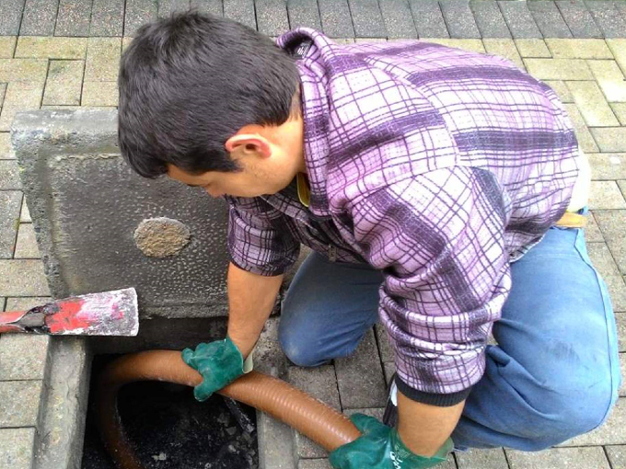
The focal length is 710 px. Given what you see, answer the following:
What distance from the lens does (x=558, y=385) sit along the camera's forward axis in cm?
183

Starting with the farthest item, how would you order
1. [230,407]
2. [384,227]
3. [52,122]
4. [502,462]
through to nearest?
1. [230,407]
2. [502,462]
3. [52,122]
4. [384,227]

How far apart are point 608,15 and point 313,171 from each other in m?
3.24

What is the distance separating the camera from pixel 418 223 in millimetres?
1382

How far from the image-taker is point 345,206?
4.87 ft

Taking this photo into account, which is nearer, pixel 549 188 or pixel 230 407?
pixel 549 188

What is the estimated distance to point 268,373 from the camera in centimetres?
249

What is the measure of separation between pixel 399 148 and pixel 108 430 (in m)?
1.96

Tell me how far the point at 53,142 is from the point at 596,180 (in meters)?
2.32

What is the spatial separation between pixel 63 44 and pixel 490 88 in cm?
249

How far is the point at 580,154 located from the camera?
6.19 ft

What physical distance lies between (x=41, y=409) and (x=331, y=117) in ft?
4.54

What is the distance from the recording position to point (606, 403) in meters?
1.87

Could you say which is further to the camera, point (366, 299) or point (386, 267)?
point (366, 299)

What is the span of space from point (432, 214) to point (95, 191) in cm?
106

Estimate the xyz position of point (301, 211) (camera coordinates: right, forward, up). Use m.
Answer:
(-0.03, 1.74, 0.05)

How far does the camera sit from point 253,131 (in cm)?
138

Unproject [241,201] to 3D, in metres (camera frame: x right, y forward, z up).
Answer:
(-0.19, 1.86, 0.09)

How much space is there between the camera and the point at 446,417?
5.77 ft

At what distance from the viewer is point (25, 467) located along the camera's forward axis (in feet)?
6.64

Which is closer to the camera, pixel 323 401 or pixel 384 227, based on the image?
pixel 384 227

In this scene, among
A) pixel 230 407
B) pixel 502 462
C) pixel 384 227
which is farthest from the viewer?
pixel 230 407

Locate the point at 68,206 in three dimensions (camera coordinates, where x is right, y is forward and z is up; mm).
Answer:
(-705, 2036, 81)
